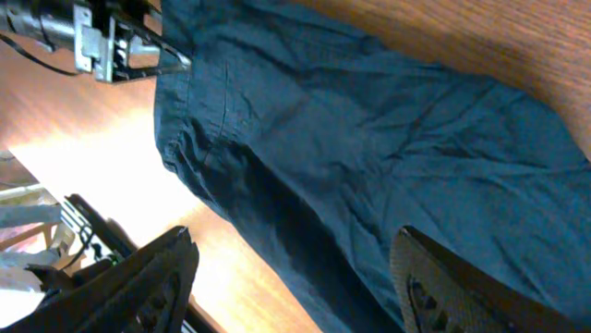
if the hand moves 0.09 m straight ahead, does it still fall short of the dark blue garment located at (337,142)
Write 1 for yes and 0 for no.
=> 1
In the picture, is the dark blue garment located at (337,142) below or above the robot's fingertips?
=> above
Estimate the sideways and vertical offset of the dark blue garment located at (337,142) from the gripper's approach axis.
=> right 0.043 m, down 0.033 m
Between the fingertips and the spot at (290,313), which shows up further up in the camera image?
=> the fingertips
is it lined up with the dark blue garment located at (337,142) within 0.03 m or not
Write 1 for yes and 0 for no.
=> 0
